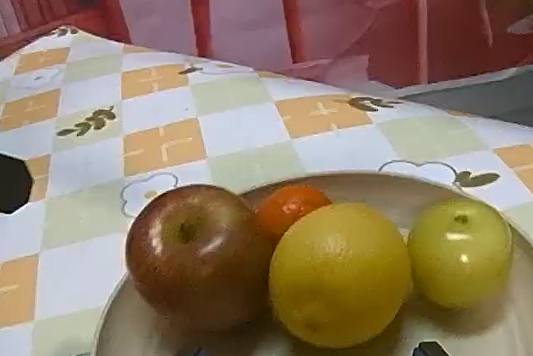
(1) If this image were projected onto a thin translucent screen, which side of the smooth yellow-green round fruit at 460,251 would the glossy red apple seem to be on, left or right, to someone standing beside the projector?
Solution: left
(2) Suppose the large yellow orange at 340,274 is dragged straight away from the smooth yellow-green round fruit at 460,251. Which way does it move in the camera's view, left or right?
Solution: left
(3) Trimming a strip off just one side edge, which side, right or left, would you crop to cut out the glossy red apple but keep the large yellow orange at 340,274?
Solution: left
